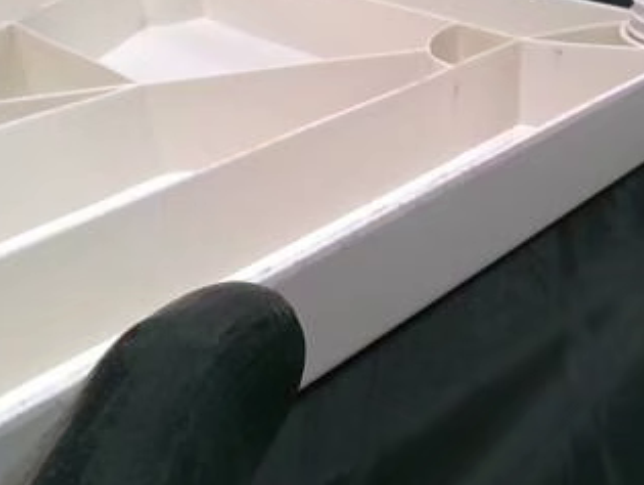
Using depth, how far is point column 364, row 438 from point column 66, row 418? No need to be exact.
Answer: They're about 11 centimetres apart.
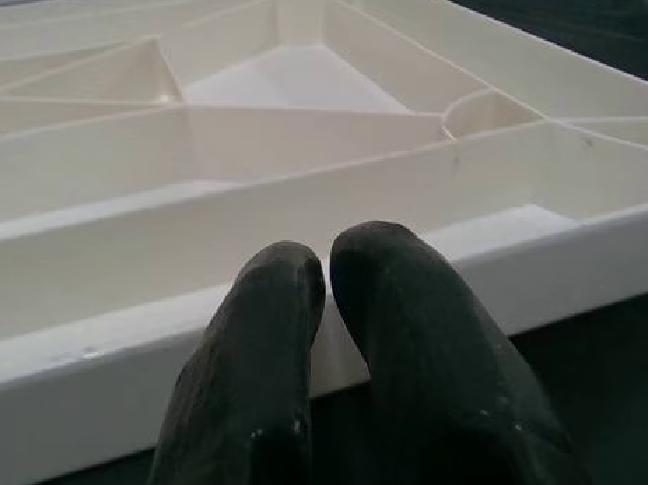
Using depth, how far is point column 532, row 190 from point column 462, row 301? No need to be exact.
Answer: They're about 11 centimetres apart.
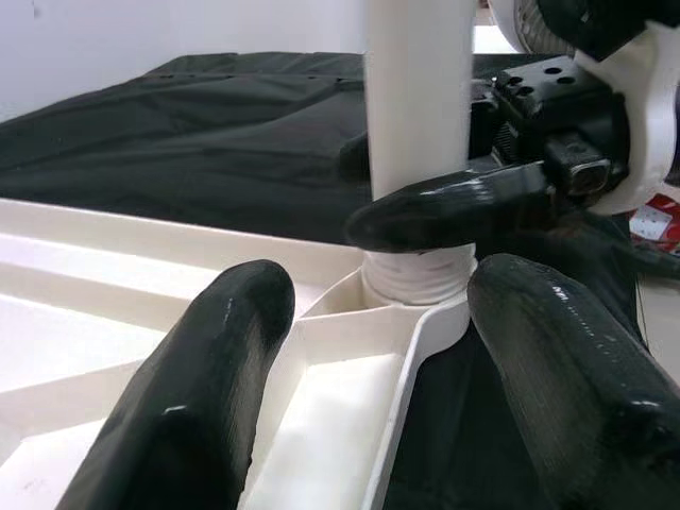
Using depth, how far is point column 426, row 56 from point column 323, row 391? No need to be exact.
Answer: They're about 13 centimetres apart.
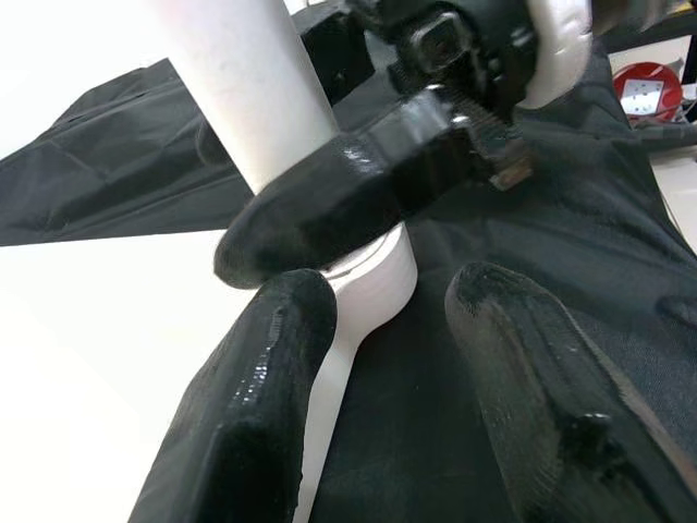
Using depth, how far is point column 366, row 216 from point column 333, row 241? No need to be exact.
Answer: They're about 1 centimetre apart.
